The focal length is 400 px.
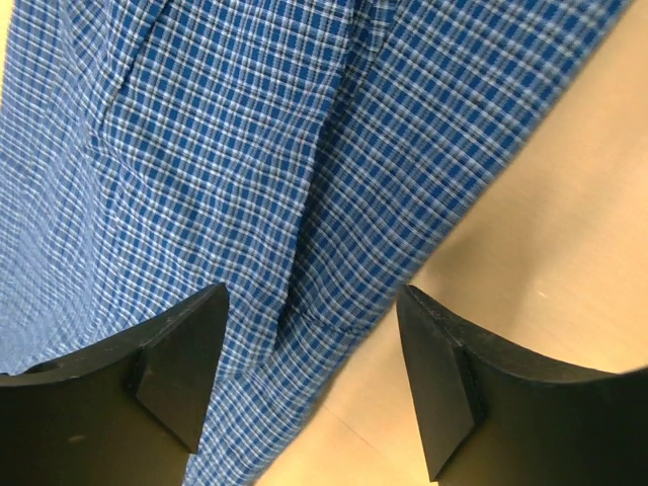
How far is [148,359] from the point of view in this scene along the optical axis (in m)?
0.09

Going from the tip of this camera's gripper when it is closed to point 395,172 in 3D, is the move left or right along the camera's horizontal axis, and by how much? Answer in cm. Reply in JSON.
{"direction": "right", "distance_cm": 3.3}

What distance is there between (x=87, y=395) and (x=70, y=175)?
0.19 metres

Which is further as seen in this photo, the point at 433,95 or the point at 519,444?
the point at 433,95

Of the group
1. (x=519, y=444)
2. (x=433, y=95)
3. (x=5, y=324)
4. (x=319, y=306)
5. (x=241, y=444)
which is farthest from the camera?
(x=5, y=324)

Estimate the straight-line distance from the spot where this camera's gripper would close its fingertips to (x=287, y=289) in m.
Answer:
0.02

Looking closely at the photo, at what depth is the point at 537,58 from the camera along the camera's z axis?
0.13 m

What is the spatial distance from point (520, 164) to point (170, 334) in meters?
0.13

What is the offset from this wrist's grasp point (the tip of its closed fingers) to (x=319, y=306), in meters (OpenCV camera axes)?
(0.003, 0.009, 0.027)

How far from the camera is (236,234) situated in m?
0.17

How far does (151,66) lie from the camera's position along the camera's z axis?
0.527 feet

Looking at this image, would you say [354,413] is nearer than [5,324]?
Yes

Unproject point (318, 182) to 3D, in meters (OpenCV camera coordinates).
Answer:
(-0.004, -0.028, 0.166)

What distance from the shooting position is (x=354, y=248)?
0.17 meters

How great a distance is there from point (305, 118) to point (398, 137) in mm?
37

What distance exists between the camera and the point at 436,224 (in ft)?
0.51

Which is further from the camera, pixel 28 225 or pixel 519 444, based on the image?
pixel 28 225

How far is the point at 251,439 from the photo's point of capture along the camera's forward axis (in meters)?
0.21

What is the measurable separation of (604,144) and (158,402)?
160mm

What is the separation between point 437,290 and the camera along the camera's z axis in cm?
16.8

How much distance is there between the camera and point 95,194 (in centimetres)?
19.1

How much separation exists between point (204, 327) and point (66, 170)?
150mm

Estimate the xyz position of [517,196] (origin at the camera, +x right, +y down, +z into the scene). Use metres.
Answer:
(0.073, -0.020, 0.150)

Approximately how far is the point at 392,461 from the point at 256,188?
0.15 m

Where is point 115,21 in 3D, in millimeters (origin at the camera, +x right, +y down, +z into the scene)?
(-84, -90, 156)

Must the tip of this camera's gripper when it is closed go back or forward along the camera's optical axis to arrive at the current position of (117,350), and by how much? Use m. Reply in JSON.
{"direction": "back", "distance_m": 0.066}

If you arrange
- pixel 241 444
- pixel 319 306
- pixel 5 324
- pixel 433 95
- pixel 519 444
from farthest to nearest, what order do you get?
pixel 5 324, pixel 241 444, pixel 319 306, pixel 433 95, pixel 519 444
